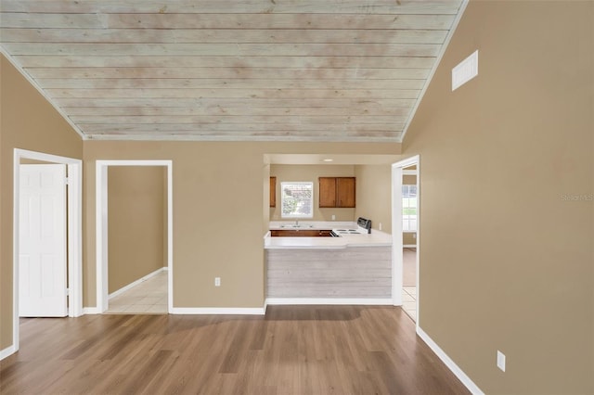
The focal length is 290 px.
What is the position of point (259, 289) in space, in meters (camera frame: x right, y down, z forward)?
(-0.50, 1.24, 3.88)

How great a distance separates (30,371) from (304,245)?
308cm

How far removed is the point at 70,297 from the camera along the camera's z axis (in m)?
3.78

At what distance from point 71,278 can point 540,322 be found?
4.84 meters

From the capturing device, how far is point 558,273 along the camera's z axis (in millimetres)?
1604

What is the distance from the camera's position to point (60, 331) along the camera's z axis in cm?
338

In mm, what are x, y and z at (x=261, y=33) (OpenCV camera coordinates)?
(-317, -1455, 2572)

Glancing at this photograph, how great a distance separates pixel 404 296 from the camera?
4645 mm

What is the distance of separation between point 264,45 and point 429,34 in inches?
58.6

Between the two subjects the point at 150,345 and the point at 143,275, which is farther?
the point at 143,275

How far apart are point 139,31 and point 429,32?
2580 millimetres

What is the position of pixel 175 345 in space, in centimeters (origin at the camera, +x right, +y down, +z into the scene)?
(-129, 157, 308)

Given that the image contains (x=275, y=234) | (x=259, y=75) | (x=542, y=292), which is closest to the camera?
(x=542, y=292)

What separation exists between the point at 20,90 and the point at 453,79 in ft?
13.9

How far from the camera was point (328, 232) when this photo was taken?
668cm

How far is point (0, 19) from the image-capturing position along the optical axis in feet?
8.12

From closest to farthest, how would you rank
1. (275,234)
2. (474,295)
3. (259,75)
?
1. (474,295)
2. (259,75)
3. (275,234)

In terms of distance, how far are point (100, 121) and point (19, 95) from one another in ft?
2.54

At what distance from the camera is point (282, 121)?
11.8 ft

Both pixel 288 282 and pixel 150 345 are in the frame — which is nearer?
pixel 150 345

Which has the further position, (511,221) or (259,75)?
(259,75)

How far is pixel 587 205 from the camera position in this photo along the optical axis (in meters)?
1.46

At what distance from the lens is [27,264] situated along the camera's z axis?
12.2 ft
